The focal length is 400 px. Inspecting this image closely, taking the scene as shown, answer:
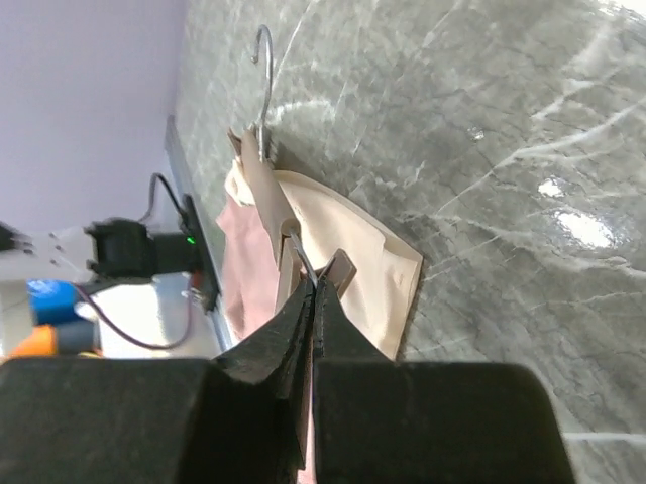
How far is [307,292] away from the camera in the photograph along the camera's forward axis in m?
0.129

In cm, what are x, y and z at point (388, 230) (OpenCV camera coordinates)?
(3.3, -0.5, 22.9)

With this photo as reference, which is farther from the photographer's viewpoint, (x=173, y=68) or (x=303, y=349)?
(x=173, y=68)

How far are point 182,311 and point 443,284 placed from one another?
2.087 feet

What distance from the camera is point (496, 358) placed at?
174mm

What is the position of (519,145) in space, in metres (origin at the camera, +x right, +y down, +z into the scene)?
(0.075, -0.038, 0.157)

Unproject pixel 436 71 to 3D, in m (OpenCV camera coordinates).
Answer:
(0.051, -0.081, 0.190)

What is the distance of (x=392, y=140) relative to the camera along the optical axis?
0.221 metres

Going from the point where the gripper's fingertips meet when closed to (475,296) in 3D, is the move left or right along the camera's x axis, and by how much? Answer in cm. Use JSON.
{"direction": "right", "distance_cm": 7.2}

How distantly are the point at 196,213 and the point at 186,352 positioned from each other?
267 millimetres

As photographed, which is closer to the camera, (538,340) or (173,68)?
(538,340)

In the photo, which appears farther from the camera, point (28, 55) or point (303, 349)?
point (28, 55)

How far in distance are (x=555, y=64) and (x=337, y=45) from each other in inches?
6.04

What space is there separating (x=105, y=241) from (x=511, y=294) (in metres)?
0.508

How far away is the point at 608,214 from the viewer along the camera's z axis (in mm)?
132

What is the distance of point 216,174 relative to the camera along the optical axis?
0.519 metres

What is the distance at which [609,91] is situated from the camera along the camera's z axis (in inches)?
5.07

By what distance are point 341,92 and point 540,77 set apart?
0.138 m

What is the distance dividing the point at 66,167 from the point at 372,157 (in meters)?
0.728

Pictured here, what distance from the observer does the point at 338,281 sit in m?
0.154

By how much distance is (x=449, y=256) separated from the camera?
0.631 feet

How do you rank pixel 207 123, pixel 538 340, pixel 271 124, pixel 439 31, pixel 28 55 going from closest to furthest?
pixel 538 340, pixel 439 31, pixel 271 124, pixel 207 123, pixel 28 55

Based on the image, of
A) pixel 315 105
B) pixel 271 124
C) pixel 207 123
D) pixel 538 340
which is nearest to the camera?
pixel 538 340

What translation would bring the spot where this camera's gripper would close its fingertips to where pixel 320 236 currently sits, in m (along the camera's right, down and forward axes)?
(-0.002, -0.021, 0.134)

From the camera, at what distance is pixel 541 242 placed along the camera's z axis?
0.500 ft

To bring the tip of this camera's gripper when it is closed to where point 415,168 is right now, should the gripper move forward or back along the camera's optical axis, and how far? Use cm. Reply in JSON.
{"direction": "forward", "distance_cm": 5.8}

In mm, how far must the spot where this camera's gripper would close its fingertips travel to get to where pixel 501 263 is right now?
81
